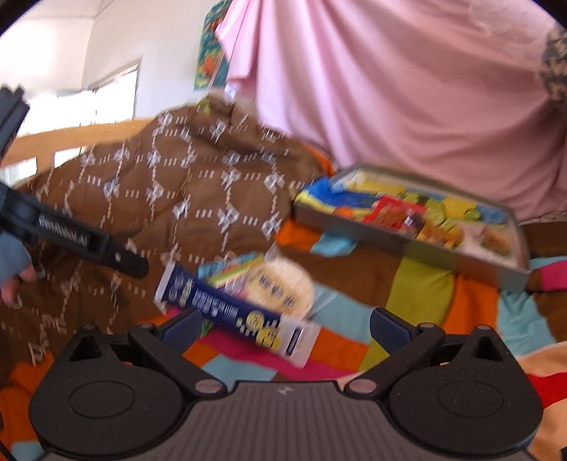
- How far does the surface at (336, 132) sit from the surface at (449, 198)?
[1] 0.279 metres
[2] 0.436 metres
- 1
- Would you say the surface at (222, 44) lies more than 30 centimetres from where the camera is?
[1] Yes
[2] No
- 1
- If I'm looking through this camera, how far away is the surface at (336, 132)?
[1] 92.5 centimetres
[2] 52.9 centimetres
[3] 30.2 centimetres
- 2
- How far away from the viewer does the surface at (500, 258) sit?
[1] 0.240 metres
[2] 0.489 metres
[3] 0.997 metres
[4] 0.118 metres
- 1
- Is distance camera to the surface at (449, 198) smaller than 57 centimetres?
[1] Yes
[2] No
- 1
